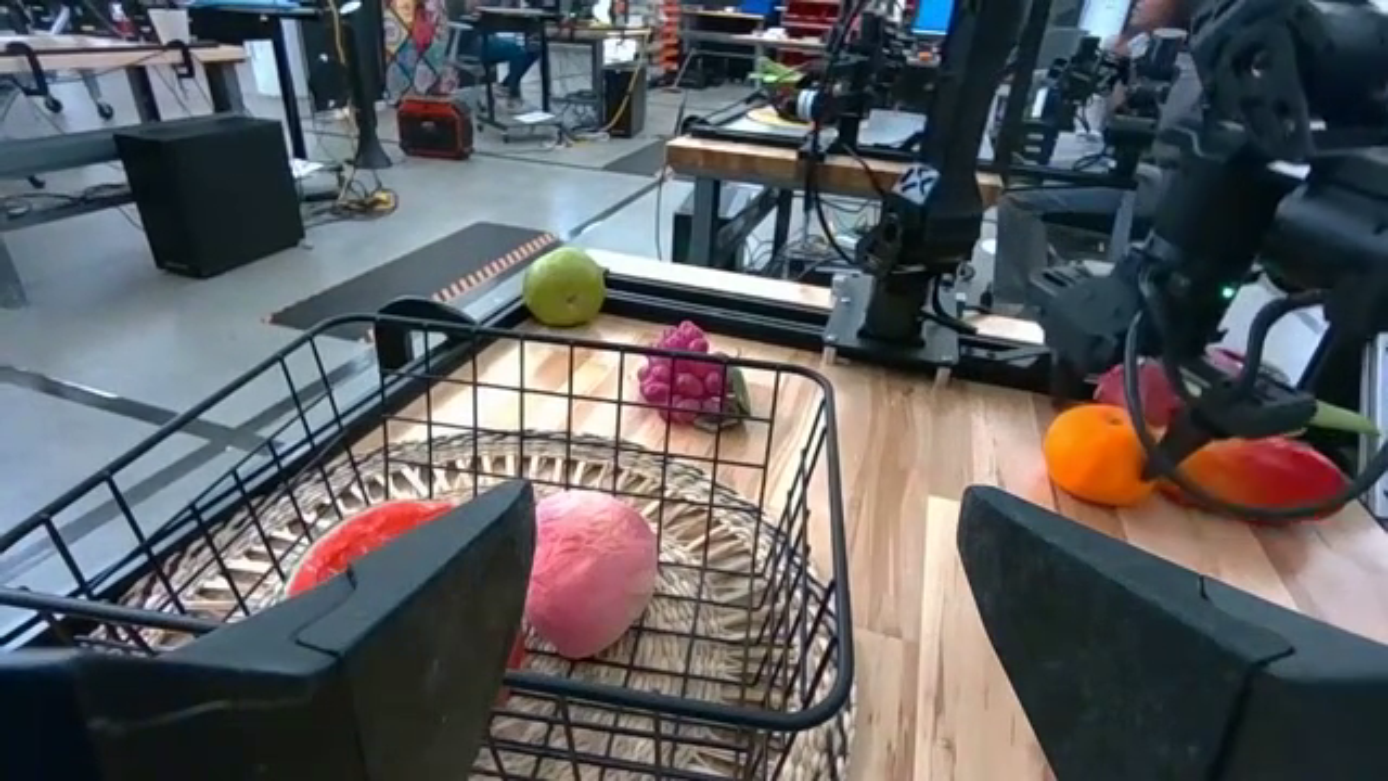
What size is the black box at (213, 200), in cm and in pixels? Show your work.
Physical size ≈ 60.8 cm
Opposite edges: (194, 118), (230, 268)
Size in the image = sqrt((230 - 194)^2 + (268 - 118)^2) = 154 px
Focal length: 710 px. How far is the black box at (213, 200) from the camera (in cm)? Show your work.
Depth = focal length * physical size / size in the image = 710 * 60.8 / 154 = 280.3 cm
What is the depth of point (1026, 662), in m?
0.089
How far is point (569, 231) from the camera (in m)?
3.562
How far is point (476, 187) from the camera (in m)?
4.174
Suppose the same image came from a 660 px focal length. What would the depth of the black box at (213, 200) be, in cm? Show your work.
Depth = focal length * physical size / size in the image = 660 * 60.8 / 154 = 260.6 cm
